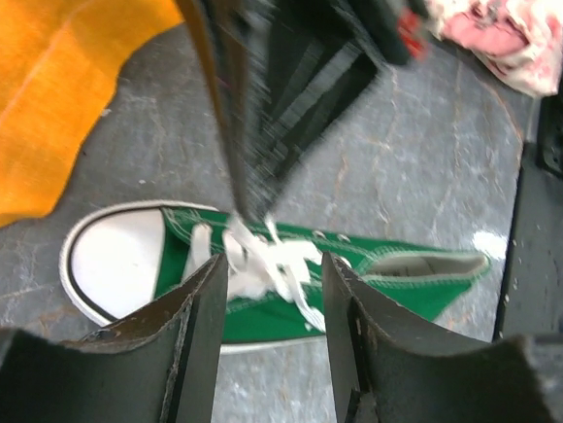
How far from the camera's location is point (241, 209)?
15.7 cm

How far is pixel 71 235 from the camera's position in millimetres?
217

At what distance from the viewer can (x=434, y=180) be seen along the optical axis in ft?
1.122

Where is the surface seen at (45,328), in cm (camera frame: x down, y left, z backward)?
(7.2, 14.5, -23.0)

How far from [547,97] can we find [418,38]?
368 millimetres

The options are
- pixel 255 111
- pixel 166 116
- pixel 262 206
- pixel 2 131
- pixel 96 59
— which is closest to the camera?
pixel 255 111

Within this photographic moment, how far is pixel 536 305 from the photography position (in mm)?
327

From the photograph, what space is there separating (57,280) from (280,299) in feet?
0.469

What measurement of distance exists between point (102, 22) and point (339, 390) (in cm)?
25.3

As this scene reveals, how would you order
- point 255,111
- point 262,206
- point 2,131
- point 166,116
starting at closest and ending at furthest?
point 255,111 → point 262,206 → point 2,131 → point 166,116

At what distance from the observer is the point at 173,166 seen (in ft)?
0.928

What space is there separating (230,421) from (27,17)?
265mm

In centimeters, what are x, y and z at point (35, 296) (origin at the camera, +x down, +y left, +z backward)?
(5.3, 15.4, -23.4)

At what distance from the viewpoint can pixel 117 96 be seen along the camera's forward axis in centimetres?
28.8

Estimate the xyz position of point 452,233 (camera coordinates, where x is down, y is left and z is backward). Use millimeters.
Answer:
(19, -148, -329)

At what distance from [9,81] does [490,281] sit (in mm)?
375

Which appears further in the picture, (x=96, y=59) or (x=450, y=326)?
(x=450, y=326)

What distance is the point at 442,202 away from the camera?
0.337 metres

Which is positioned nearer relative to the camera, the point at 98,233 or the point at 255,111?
the point at 255,111

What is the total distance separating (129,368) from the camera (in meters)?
0.052

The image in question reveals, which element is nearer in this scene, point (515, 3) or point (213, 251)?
point (213, 251)

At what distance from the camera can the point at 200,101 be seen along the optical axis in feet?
1.002

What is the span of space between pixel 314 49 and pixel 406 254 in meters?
0.151
